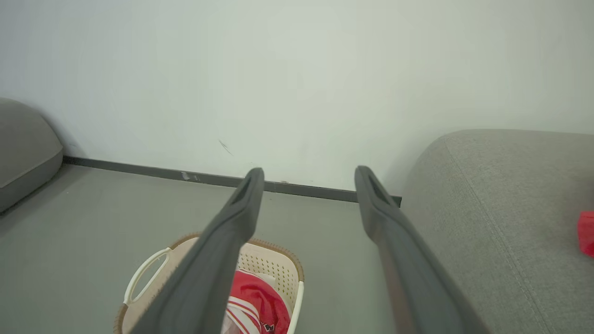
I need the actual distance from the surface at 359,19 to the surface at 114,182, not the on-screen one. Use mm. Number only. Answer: 1026
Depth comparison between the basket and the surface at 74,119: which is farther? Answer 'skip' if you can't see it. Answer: surface at 74,119
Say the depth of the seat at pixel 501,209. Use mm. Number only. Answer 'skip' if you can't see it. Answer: 277
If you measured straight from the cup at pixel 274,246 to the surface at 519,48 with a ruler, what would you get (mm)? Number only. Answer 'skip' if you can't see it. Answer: skip
